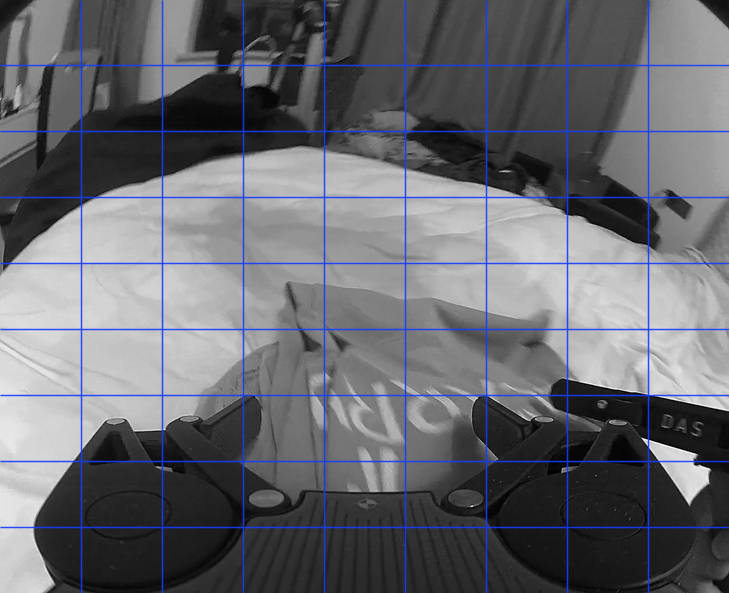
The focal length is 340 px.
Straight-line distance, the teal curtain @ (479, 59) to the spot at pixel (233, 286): 1.63 m.
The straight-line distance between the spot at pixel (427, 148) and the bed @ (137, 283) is 1.30 m.
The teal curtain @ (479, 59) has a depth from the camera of 1.18 m.
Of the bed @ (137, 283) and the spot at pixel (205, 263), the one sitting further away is the spot at pixel (205, 263).
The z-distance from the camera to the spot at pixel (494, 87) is 1.29 m.
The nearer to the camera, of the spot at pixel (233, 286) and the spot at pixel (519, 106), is the spot at pixel (233, 286).
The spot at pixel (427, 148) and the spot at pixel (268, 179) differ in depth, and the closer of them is the spot at pixel (268, 179).
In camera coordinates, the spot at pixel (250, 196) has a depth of 0.40 m.
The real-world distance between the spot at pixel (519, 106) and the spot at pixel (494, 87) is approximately 0.19 m.
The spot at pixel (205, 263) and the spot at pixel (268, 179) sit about 0.21 m from each other.
